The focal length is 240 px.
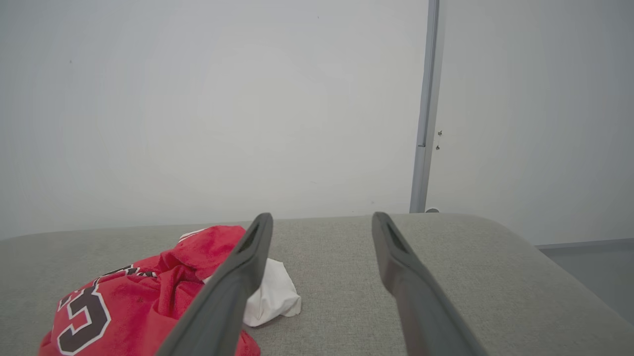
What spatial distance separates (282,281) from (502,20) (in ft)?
2.42

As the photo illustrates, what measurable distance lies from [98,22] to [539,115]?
1.07 metres

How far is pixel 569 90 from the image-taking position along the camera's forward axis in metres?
0.61

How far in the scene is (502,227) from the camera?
431 millimetres

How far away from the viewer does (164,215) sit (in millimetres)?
620

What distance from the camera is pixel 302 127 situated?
57.6 cm

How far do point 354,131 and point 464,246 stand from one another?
333mm

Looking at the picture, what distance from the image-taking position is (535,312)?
25.6 centimetres

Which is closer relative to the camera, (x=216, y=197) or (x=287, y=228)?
(x=287, y=228)

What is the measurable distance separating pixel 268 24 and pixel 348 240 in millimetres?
468

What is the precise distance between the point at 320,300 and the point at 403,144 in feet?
1.45

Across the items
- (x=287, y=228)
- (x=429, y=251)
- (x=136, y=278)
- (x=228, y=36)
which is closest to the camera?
(x=136, y=278)

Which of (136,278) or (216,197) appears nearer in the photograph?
(136,278)

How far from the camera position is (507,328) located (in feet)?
0.79

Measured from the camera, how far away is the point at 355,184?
62.3 centimetres

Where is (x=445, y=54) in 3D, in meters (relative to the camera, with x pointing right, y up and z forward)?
(0.307, 0.291, 0.569)

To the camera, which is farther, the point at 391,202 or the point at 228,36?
the point at 391,202

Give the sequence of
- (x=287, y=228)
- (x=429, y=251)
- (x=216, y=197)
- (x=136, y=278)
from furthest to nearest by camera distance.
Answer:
1. (x=216, y=197)
2. (x=287, y=228)
3. (x=429, y=251)
4. (x=136, y=278)

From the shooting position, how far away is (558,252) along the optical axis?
74.7cm

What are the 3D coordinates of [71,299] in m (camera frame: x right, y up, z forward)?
(-0.236, -0.118, 0.224)

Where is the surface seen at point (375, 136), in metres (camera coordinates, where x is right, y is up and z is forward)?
(0.143, 0.098, 0.590)

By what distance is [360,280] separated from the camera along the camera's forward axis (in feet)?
1.01

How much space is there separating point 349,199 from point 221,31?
48.3cm
